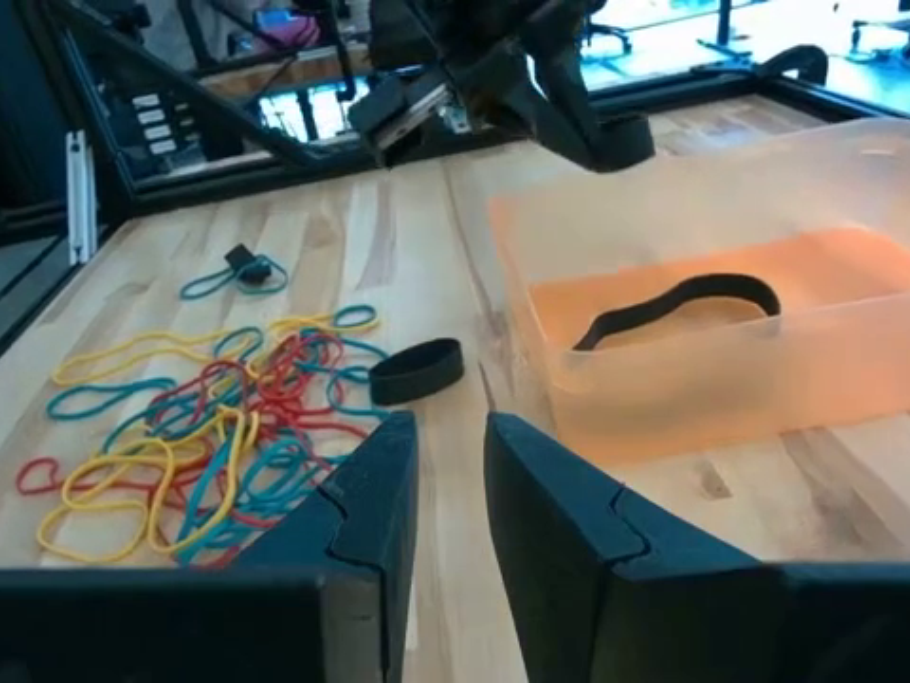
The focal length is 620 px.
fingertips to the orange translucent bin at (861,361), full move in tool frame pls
17.4 centimeters right / 4.0 centimeters down / 13.3 centimeters forward
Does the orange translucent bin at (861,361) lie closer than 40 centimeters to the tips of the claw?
yes
